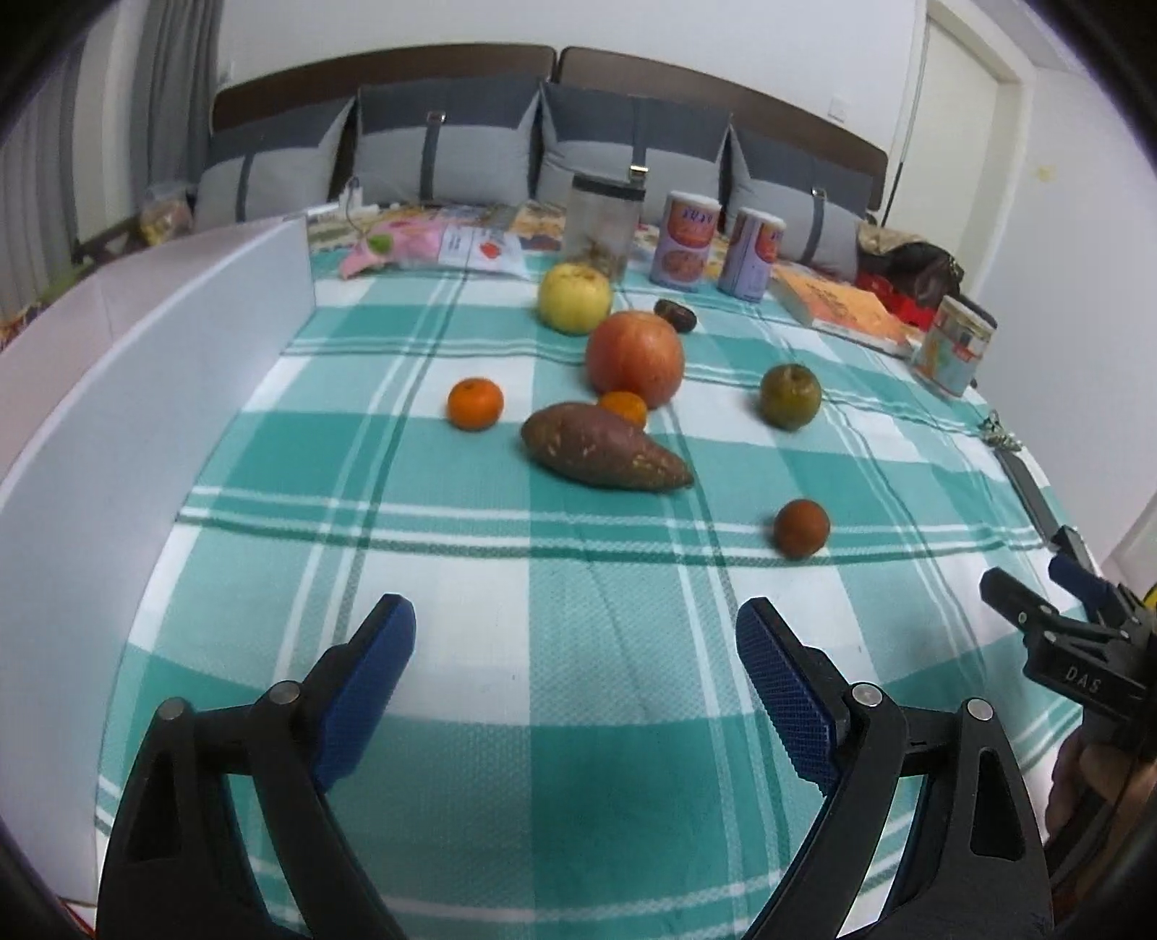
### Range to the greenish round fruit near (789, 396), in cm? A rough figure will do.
29 cm

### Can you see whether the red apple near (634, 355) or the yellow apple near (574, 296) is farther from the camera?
The yellow apple

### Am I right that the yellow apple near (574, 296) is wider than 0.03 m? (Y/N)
Y

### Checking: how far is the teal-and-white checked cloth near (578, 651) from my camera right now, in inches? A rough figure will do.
7 in

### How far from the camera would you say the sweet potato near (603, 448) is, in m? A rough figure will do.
0.22 m

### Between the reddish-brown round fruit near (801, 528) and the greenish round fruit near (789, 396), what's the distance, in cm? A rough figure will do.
12 cm

